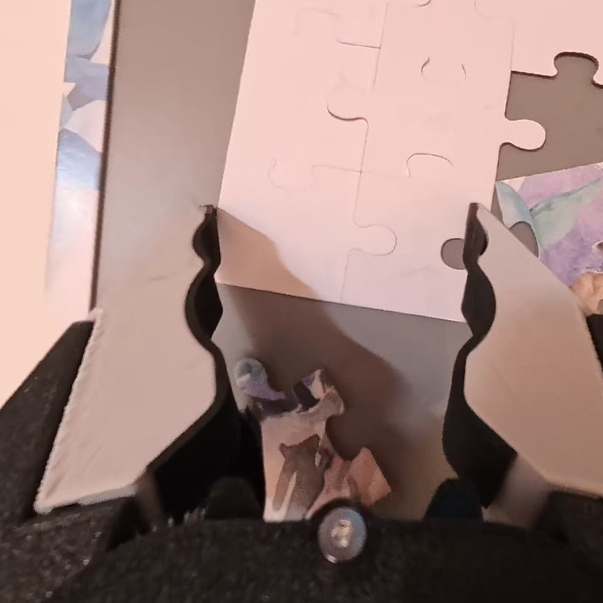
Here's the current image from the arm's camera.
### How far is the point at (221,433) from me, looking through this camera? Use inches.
3.0in.

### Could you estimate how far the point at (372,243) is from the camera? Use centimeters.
15.0cm.

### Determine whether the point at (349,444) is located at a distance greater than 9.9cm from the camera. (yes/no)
Yes.

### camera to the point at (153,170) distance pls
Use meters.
0.155m.

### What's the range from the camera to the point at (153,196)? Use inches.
6.1in.

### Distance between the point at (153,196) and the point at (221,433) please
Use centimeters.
10.6cm.

